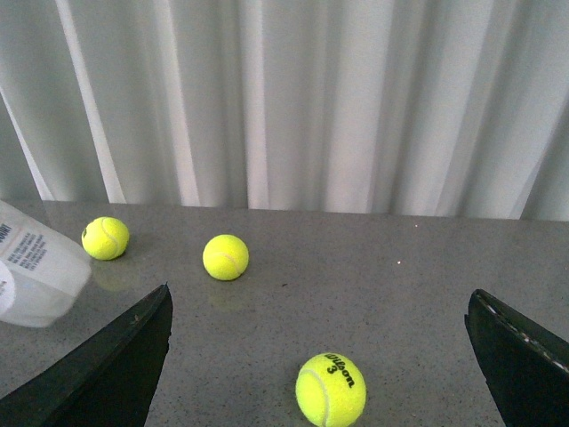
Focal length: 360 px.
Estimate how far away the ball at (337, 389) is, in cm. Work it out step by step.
Physical size: about 6.7 cm
Edges: (295, 389), (366, 389)
Apparent size = 366 - 295 = 71 px
Distance from the camera = focal length * physical size / apparent size = 360 * 6.7 / 71 = 34.0 cm
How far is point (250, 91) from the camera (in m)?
0.61
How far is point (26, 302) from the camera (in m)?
0.34
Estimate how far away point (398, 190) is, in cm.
73.5
